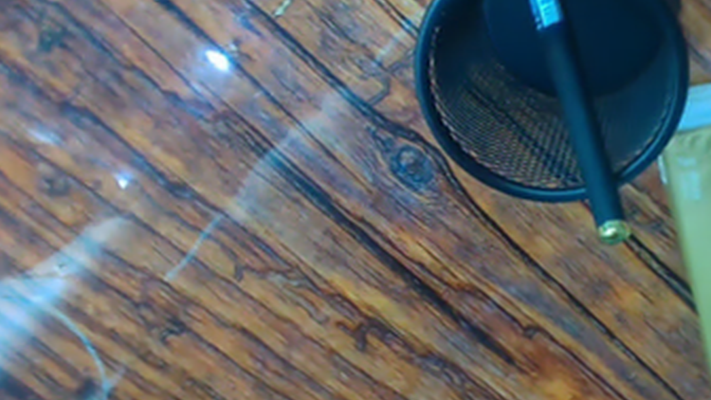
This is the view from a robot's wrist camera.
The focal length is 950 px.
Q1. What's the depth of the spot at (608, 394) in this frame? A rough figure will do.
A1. 0.47 m.

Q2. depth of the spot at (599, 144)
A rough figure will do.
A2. 0.31 m.

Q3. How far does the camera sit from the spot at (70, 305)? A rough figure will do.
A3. 0.54 m.

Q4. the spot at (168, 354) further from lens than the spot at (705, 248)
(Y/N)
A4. Y.

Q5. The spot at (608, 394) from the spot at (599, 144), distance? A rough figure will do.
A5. 0.20 m.

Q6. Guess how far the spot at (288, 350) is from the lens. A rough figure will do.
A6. 0.51 m.

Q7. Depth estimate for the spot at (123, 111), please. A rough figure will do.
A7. 0.48 m.

